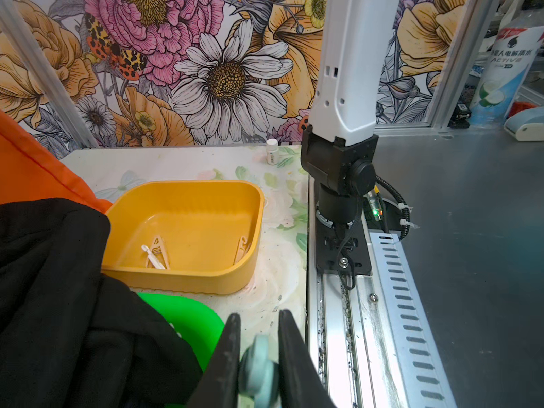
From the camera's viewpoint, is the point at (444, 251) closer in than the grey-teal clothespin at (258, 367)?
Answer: No.
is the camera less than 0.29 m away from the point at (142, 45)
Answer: No.
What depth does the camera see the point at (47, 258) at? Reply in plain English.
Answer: From where the picture was taken, the point at (47, 258) is about 190 mm away.
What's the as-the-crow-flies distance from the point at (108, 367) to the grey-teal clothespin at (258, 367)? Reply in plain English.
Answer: The distance from the point at (108, 367) to the grey-teal clothespin at (258, 367) is 164 mm.
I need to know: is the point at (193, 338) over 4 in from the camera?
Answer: Yes.
